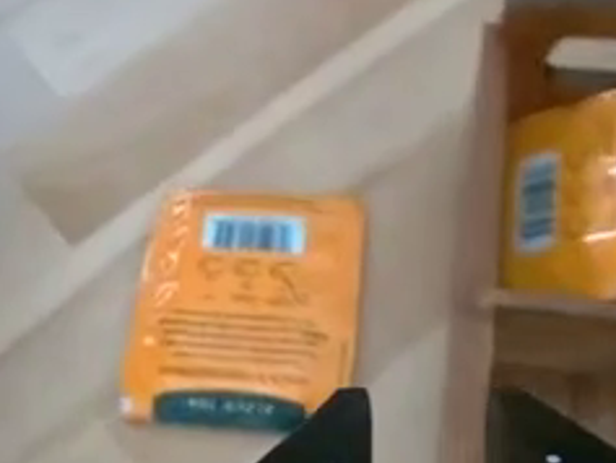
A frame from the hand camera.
Question: Please report the distance between the lens and point (437, 209).
Options: 26.1 cm | 7.1 cm | 50.1 cm | 13.6 cm
Answer: 26.1 cm

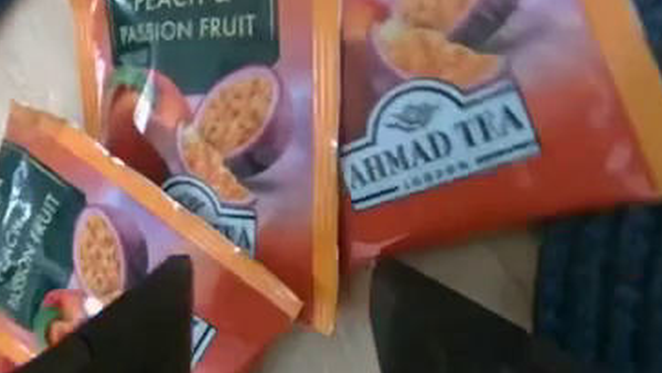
Question: Please report the distance between the lens and point (523, 350).
Options: 12.5 cm | 7.5 cm
Answer: 7.5 cm

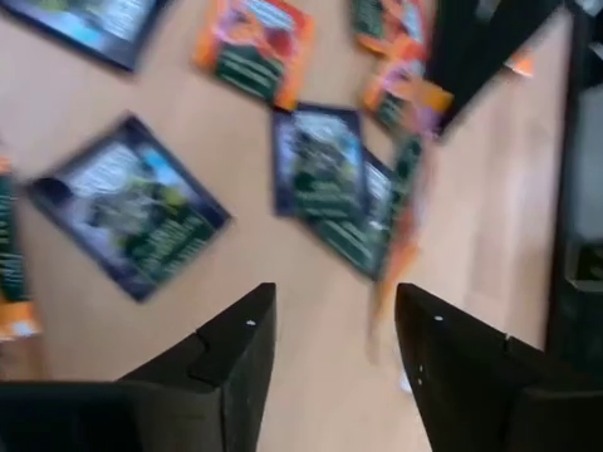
Question: Please report the distance between the lens and point (243, 399).
Options: 31.9 cm | 6.8 cm | 14.8 cm
Answer: 6.8 cm

